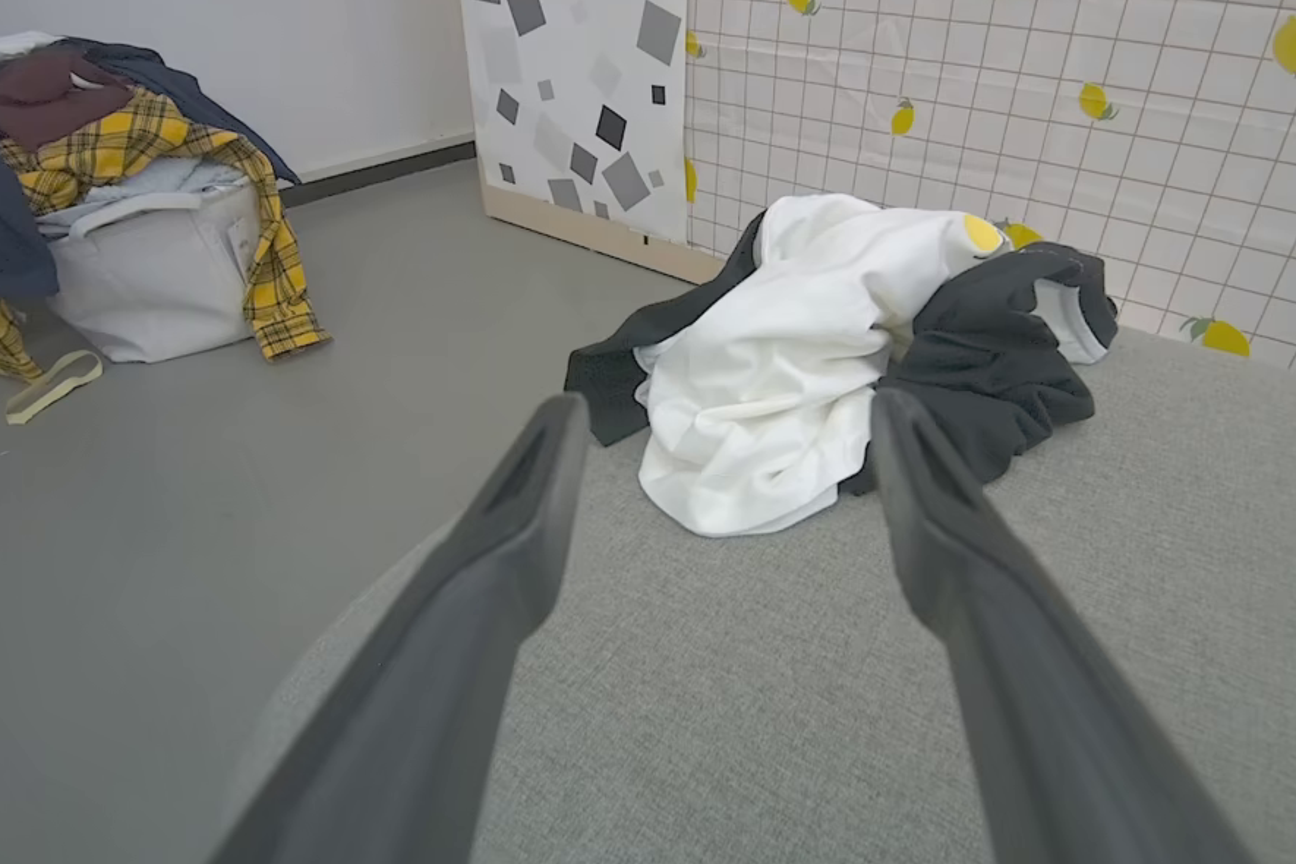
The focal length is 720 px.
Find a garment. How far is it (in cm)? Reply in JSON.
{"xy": [47, 95], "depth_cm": 89.5}
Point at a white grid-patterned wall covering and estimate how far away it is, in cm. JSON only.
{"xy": [1245, 191], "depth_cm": 78.4}
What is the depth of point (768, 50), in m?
1.039
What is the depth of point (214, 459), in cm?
90.2
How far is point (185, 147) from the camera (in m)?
1.010
